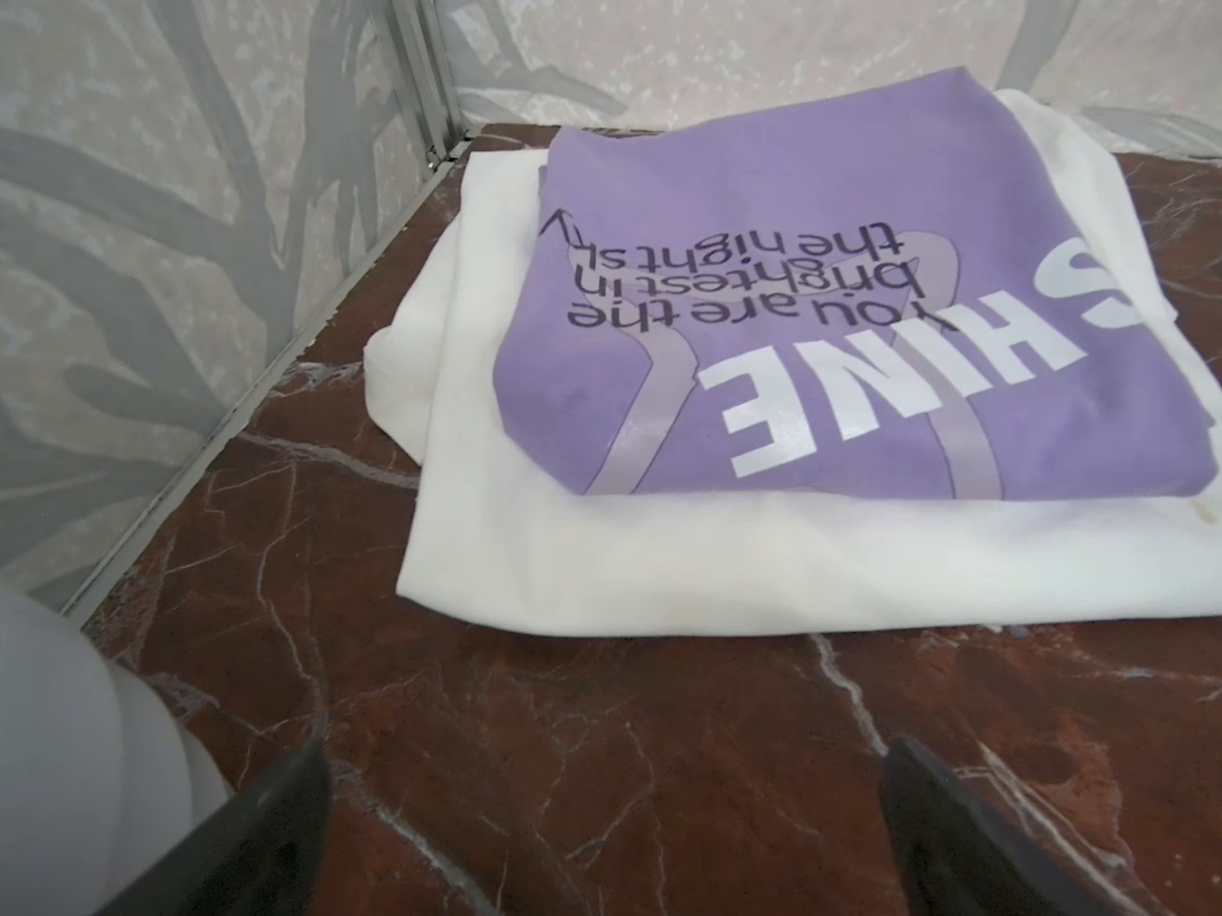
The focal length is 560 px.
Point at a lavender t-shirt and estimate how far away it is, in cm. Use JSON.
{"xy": [824, 303], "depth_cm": 18.2}
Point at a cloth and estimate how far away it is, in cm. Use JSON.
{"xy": [522, 556], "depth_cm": 16.3}
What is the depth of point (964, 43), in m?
0.327
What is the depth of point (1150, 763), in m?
0.144
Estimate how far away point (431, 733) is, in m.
0.163
